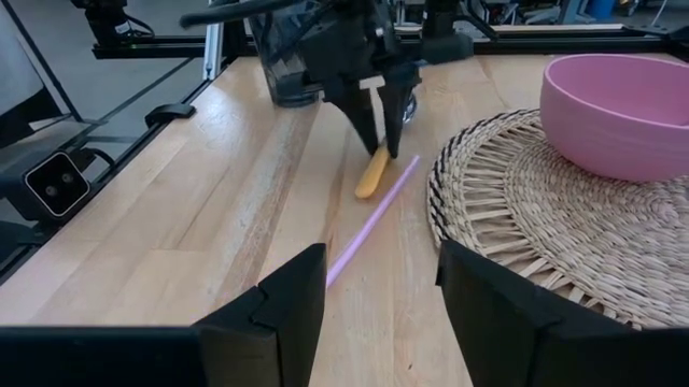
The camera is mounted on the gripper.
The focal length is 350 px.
**Question:** How far forward until the jaws are level with the pink straw at (370, 219)? Use millimeters.
**Answer:** 164

